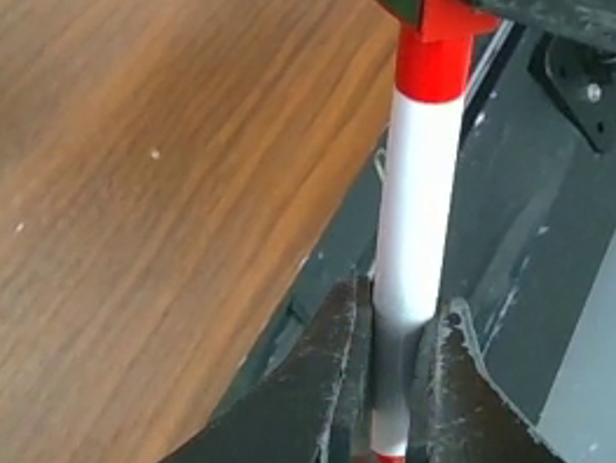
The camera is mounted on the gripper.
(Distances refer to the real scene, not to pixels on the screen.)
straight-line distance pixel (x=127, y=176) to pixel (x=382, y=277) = 7 in.
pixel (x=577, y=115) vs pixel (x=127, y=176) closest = Pixel (x=127, y=176).
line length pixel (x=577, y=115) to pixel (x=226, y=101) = 8 in.
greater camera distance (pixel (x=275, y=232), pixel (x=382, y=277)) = Pixel (x=275, y=232).
